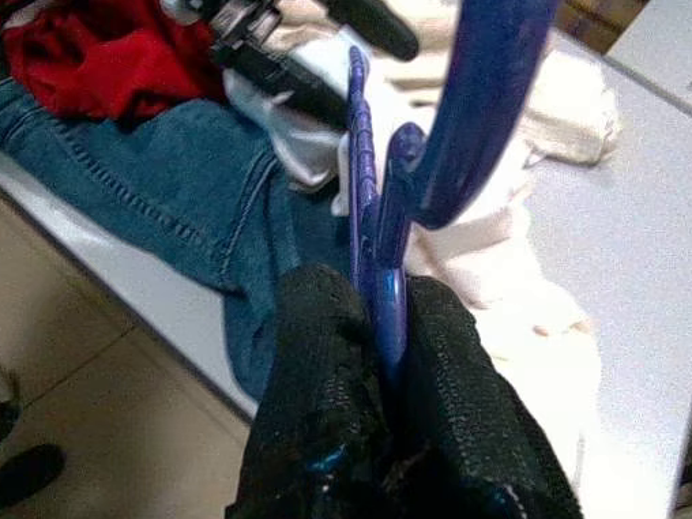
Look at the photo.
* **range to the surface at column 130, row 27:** 358mm
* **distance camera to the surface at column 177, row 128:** 335mm
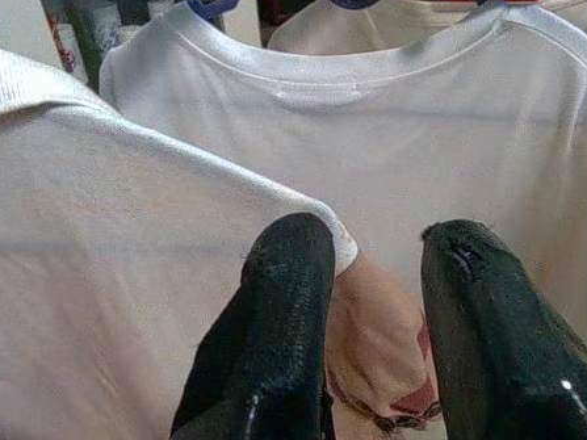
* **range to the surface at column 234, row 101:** 368mm
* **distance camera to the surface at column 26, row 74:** 196mm
